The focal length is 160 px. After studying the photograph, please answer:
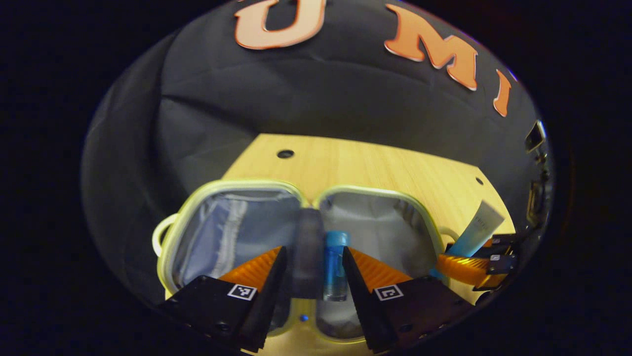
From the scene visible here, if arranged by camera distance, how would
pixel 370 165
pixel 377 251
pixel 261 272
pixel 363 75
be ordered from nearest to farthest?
pixel 261 272 → pixel 377 251 → pixel 363 75 → pixel 370 165

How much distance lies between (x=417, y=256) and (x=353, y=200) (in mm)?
187

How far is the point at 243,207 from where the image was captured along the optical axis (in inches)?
11.59

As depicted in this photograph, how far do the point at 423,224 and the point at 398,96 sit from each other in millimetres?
417

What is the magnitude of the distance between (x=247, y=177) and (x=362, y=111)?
0.43 metres

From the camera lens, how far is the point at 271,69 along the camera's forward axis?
1.128 ft

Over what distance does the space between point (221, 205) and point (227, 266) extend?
0.492 feet

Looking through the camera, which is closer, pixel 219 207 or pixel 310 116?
pixel 219 207

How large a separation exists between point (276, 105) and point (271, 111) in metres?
0.03

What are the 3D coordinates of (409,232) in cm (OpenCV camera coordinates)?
(19.4, 11.9, 26.9)

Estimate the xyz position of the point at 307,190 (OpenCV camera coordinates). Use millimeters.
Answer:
(-21, 27, 396)

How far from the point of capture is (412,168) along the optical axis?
484 mm

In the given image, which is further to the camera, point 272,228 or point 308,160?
point 308,160

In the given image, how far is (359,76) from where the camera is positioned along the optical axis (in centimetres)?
35.2

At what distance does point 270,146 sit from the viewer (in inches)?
21.75

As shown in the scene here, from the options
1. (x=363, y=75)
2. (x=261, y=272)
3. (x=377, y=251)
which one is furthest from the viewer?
(x=363, y=75)

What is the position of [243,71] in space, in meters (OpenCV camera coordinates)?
(-0.223, -0.385, 0.340)

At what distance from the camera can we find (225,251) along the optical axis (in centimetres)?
21.6

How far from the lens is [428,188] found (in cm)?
41.5

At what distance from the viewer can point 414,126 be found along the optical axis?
0.46 m

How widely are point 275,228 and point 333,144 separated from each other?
1.396ft

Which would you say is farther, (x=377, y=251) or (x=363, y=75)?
(x=363, y=75)

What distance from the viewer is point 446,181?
17.47 inches
